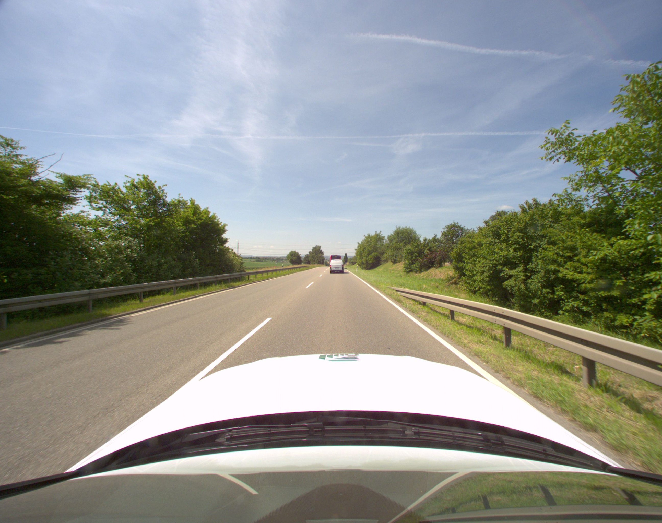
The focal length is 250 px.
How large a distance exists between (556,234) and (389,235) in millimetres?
48002

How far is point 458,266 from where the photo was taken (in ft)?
46.1

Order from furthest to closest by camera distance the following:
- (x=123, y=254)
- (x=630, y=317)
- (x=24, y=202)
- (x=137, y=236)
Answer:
(x=137, y=236)
(x=123, y=254)
(x=24, y=202)
(x=630, y=317)

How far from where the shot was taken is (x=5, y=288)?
7793 millimetres

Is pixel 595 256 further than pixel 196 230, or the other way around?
pixel 196 230

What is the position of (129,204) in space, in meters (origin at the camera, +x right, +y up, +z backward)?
(-12.11, 3.20, -14.53)

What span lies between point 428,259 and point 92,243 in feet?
70.5

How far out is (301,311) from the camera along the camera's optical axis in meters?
7.61

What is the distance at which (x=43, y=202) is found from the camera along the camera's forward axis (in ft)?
30.3

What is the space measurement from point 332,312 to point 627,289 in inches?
291

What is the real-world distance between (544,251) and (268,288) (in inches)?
501

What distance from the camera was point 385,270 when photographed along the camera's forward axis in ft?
120

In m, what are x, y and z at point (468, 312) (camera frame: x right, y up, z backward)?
(2.75, -1.08, -5.15)

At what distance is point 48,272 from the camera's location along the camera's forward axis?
846cm

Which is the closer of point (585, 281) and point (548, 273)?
point (585, 281)

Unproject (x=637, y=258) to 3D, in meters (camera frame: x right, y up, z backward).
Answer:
(6.98, 0.05, -5.73)

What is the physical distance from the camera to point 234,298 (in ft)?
35.2

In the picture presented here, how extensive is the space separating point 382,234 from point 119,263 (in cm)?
4673

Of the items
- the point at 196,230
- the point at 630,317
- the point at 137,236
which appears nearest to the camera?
the point at 630,317

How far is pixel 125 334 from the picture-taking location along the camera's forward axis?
5.42 metres

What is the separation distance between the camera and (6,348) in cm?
460

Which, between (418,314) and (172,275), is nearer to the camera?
(418,314)

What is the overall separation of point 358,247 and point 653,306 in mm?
46444
